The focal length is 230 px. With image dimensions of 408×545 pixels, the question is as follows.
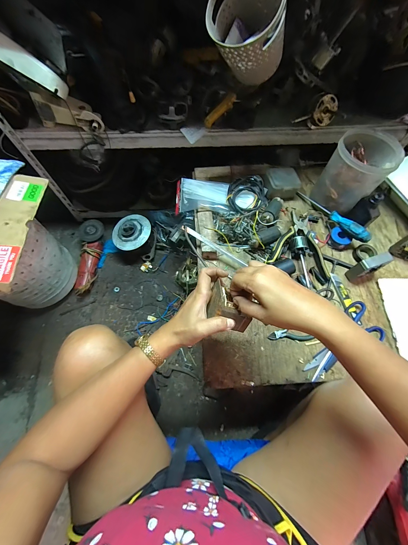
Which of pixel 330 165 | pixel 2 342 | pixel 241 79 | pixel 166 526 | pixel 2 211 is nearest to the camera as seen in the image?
pixel 166 526

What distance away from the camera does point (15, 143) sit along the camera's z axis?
653mm

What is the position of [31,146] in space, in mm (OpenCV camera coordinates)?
(-521, -379, 682)

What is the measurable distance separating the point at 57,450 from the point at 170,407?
0.526m

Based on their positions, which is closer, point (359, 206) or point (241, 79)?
point (241, 79)

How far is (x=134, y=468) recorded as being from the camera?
389mm

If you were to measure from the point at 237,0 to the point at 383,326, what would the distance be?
701 millimetres

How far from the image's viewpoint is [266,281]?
28.5 cm

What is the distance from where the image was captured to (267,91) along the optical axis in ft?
2.176

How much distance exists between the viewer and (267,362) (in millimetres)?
499

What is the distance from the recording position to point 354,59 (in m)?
0.603

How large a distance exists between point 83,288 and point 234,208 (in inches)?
24.29

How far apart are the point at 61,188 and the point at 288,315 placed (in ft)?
3.061

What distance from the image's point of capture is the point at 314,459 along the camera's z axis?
0.379 metres

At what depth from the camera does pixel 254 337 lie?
0.518 m

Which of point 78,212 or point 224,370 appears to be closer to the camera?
point 224,370

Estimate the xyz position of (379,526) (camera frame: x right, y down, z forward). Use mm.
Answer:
(434, 626, 581)

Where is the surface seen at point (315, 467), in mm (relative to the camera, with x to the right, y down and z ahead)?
(179, 311, 373)

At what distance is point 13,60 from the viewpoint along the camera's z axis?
0.472 meters

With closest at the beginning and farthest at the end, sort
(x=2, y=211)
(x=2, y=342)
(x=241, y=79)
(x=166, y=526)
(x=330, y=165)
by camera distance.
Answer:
(x=166, y=526)
(x=241, y=79)
(x=2, y=211)
(x=330, y=165)
(x=2, y=342)

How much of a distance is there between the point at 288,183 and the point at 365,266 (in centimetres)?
28.6

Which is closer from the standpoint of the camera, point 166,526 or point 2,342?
point 166,526

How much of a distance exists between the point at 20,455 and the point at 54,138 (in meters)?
0.765
